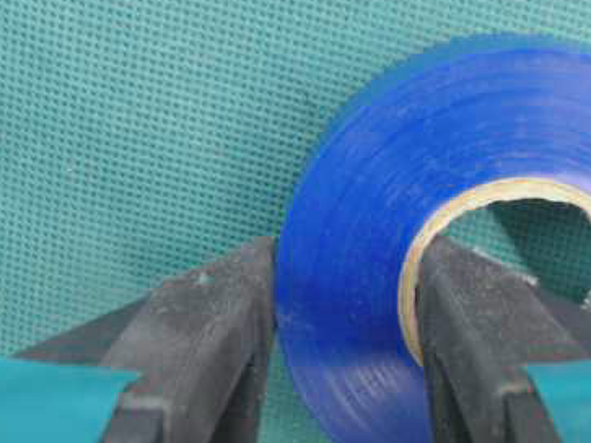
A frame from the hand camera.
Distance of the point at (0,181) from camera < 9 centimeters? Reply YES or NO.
NO
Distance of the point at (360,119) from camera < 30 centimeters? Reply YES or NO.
YES
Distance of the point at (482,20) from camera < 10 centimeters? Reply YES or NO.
NO
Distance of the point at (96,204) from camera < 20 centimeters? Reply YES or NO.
YES
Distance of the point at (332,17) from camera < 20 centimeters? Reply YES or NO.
YES
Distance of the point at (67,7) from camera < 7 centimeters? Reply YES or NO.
NO
